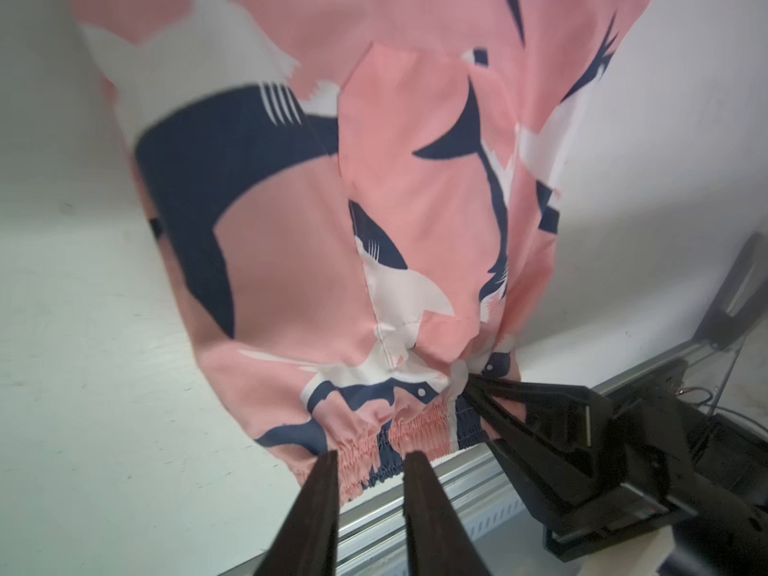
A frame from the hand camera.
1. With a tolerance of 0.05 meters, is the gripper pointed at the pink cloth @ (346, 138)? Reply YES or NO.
NO
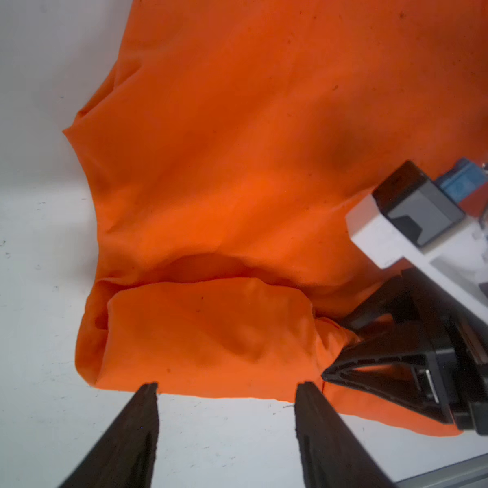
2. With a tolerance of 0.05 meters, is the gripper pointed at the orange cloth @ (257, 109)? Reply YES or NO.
NO
